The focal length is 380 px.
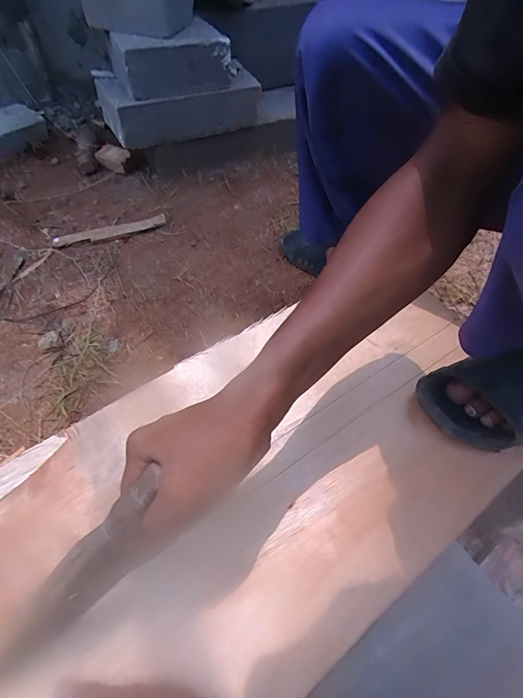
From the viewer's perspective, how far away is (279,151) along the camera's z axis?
1.163 meters

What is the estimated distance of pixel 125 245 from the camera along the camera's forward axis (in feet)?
2.921

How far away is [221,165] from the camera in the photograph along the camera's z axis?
1.081 metres

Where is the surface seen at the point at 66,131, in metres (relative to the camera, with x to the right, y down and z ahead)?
(-0.619, -0.689, 1.209)

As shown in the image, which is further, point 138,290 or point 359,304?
point 138,290

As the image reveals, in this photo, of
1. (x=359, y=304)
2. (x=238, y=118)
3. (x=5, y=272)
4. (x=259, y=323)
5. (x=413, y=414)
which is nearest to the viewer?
(x=359, y=304)

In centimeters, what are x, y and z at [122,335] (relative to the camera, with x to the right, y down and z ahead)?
(-27.4, -2.6, 75.0)

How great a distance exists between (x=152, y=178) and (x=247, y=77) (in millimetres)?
368

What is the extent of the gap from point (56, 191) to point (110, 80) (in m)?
0.308

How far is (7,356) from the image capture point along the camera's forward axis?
71.4 centimetres

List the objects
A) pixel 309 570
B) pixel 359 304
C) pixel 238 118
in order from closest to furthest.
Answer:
pixel 359 304, pixel 309 570, pixel 238 118

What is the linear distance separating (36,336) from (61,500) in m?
0.471

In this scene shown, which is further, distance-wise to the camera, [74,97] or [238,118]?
[74,97]

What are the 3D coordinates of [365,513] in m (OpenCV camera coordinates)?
(0.100, 0.159, 0.368)

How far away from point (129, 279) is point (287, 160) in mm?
644

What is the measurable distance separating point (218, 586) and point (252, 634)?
0.045 m

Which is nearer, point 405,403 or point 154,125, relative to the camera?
point 405,403

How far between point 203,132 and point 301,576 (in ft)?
3.441

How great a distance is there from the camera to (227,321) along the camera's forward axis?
77.3 cm

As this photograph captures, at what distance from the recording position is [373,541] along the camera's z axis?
354mm

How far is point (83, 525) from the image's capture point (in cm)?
36.1

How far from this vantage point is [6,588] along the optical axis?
336 mm

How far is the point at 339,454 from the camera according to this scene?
0.406m
